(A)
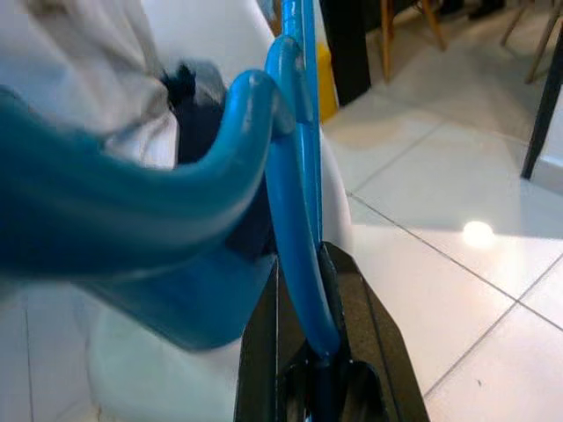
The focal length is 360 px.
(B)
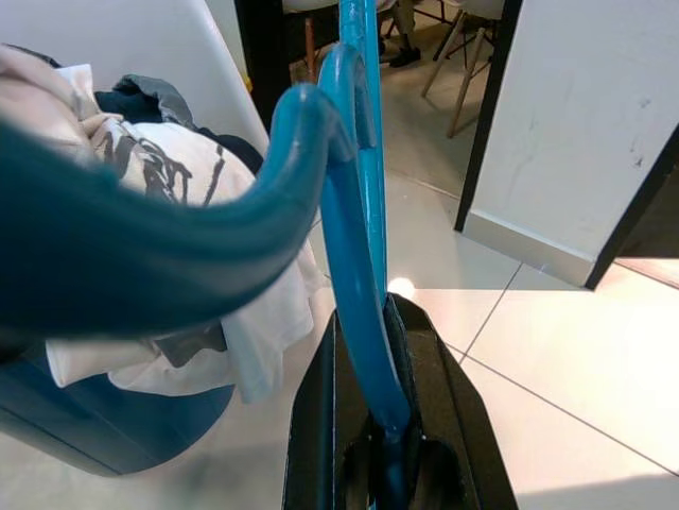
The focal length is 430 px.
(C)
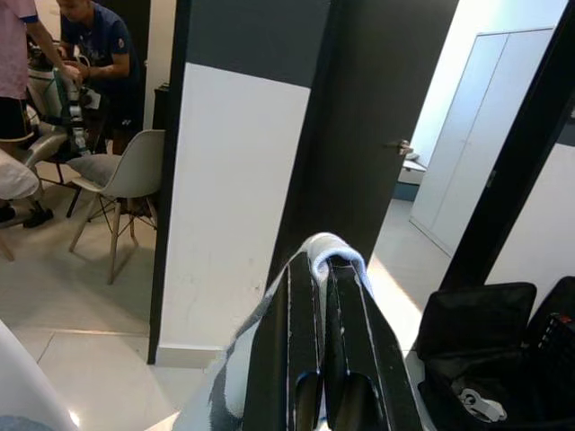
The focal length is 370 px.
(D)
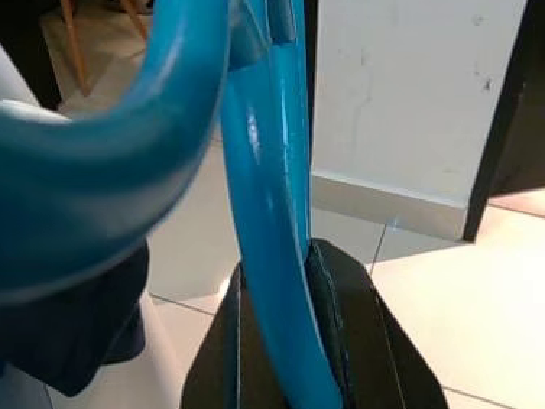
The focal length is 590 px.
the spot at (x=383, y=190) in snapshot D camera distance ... 115.4 cm
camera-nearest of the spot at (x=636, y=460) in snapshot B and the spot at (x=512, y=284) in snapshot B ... the spot at (x=636, y=460) in snapshot B
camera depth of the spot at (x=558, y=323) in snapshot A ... 74.1 cm
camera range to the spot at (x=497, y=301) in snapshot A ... 80.4 cm
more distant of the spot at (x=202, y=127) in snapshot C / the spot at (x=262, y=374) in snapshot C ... the spot at (x=202, y=127) in snapshot C
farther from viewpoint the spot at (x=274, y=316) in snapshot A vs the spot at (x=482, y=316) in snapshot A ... the spot at (x=482, y=316) in snapshot A
